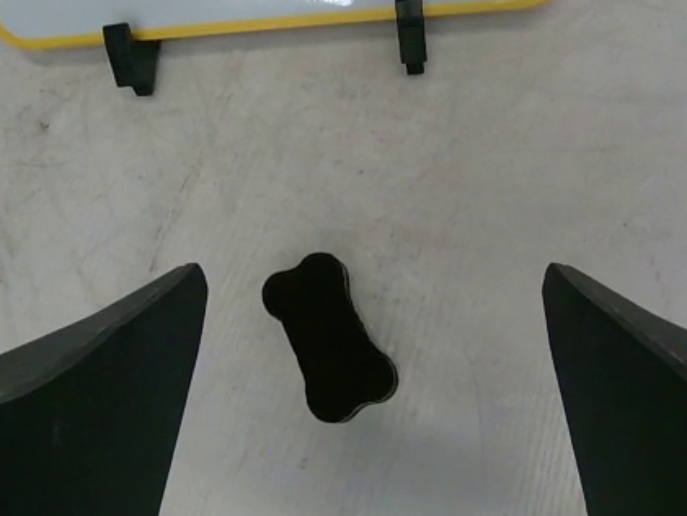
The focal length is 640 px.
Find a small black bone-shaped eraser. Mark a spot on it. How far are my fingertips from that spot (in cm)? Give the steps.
Where the fingertips would meet: pixel (371, 285), depth ~ 14.9 cm
Small black bone-shaped eraser: pixel (328, 338), depth ~ 27.5 cm
Ahead = object depth - fingertip depth = 27.5 - 14.9 = 12.6 cm
Right of the fingertips ~ -2.0 cm
Down from the fingertips ~ 3.8 cm
Straight-line distance = sqrt(ahead**2 + right**2 + down**2) = sqrt(12.6**2 + (-2.0)**2 + 3.8**2) = 13.3 cm
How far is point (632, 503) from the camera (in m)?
0.100
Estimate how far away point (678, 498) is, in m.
0.085
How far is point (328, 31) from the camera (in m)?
0.346
